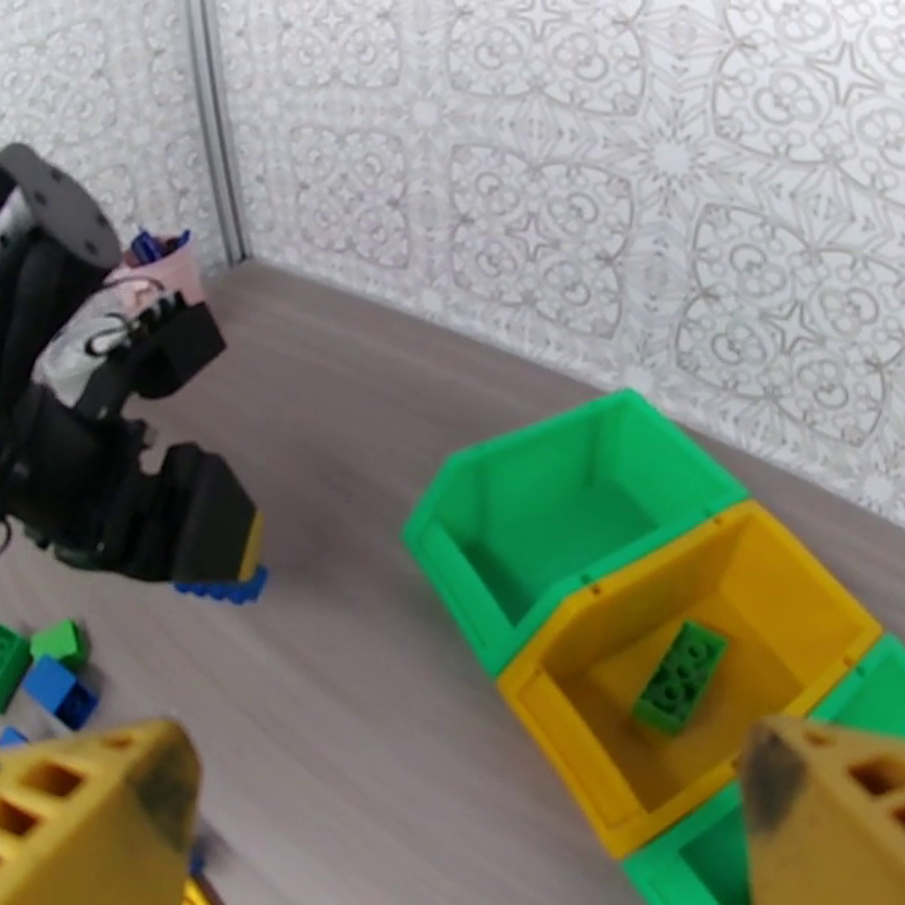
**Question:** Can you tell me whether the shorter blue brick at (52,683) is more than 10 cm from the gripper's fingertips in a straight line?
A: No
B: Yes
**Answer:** B

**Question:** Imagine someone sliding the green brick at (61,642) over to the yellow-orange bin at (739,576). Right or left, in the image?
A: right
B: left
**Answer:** A

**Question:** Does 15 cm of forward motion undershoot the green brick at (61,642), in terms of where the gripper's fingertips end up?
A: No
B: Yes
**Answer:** B

